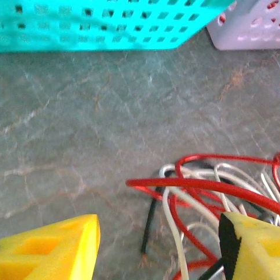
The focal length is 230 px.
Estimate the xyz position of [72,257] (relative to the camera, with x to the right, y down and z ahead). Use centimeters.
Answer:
(-2.1, 3.6, 7.1)

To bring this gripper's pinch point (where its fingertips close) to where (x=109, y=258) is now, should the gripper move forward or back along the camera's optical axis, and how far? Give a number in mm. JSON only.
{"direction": "forward", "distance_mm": 31}

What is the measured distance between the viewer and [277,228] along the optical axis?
0.07 m

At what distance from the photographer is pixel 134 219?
0.441 feet

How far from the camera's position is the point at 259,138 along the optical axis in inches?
7.07

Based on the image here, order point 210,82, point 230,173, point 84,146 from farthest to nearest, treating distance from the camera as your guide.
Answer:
1. point 210,82
2. point 230,173
3. point 84,146

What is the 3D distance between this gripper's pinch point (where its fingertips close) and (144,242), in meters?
0.04

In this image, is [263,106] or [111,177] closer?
[111,177]

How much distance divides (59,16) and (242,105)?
5.81 inches

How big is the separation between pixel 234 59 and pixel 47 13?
6.26 inches

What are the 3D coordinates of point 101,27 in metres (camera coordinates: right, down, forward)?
(-0.022, -0.066, 0.134)

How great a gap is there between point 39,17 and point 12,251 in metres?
0.10

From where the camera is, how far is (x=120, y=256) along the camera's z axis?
0.413 feet

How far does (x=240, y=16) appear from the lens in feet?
0.53

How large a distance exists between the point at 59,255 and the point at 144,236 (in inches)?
3.01

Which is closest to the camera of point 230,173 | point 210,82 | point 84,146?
point 84,146

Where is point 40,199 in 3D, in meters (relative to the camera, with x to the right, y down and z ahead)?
(-0.053, 0.032, 0.126)

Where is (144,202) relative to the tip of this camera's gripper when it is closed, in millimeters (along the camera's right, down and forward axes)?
(-4, 3, 46)

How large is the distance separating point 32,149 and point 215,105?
133 millimetres

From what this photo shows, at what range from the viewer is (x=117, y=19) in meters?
0.13

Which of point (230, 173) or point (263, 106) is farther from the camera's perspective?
point (263, 106)

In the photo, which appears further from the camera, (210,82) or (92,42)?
(210,82)

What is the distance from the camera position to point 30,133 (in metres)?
0.14

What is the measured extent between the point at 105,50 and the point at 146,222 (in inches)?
4.64

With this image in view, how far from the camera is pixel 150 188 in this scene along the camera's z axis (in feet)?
0.47

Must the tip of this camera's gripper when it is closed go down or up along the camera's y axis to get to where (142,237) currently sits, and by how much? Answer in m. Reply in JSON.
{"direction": "down", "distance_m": 0.021}

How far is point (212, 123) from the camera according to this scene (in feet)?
0.56
